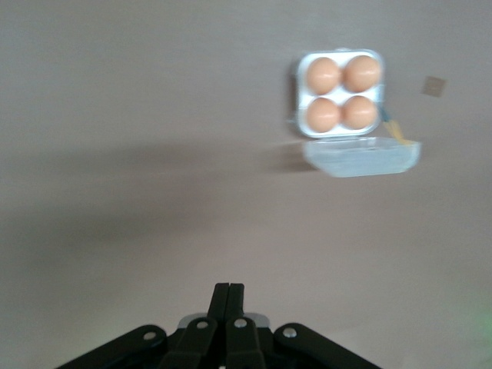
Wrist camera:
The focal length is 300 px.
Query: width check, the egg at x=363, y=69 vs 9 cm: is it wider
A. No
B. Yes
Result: A.
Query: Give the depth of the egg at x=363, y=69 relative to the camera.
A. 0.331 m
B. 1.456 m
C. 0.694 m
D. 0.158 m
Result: A.
